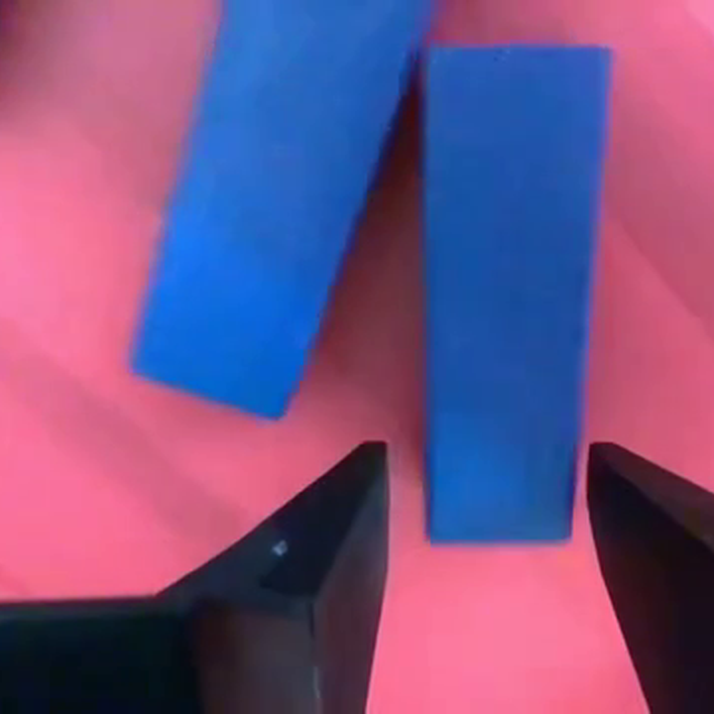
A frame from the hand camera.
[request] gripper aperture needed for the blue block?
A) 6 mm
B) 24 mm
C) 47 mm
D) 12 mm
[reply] B
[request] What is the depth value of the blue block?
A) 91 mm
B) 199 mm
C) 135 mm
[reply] A
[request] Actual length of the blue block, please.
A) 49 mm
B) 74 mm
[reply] B
